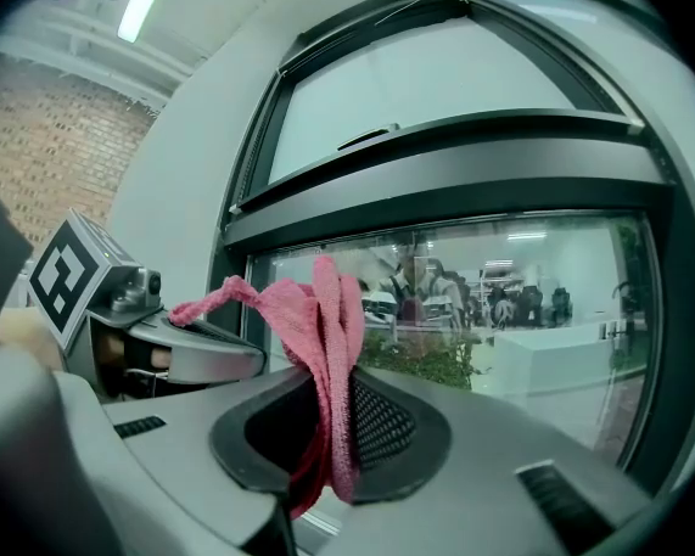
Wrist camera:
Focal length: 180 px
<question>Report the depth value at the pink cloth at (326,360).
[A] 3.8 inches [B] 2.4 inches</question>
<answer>[A]</answer>
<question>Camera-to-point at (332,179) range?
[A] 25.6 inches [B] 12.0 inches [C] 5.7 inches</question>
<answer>[B]</answer>
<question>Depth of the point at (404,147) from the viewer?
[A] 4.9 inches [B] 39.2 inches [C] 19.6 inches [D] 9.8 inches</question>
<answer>[D]</answer>
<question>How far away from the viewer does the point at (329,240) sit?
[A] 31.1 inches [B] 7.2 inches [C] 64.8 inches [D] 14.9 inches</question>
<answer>[D]</answer>
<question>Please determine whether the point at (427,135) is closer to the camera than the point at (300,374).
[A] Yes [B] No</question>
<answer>[B]</answer>
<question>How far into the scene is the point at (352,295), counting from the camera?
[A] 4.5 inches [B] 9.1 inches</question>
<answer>[A]</answer>
